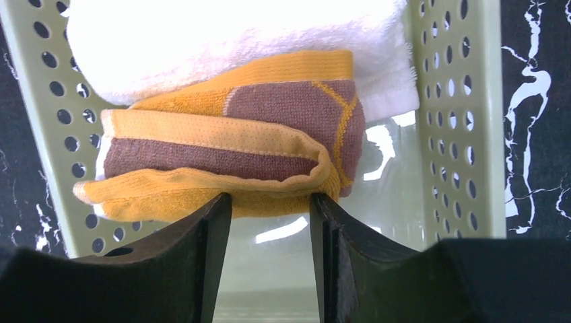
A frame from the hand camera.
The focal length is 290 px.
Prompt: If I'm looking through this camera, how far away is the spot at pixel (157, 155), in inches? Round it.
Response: Estimated at 6 in.

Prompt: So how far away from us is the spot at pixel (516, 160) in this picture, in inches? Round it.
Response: Its depth is about 7 in.

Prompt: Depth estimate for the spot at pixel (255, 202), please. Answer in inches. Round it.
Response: Approximately 6 in.

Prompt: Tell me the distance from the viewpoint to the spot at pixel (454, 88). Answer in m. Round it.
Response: Looks like 0.13 m.

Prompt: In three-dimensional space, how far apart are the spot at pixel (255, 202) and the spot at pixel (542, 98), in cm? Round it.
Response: I get 18 cm.

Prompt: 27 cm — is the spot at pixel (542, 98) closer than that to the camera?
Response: Yes.

